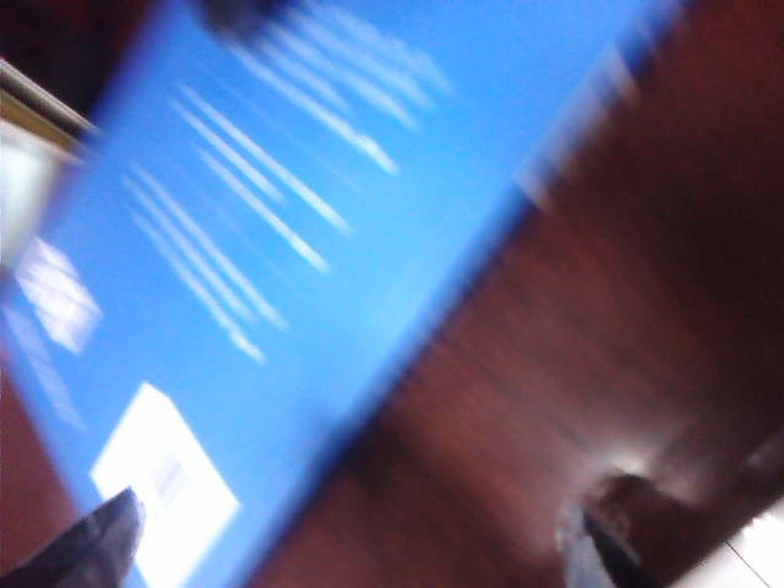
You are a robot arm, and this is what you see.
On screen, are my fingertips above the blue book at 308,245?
no

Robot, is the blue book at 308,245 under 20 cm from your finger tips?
yes

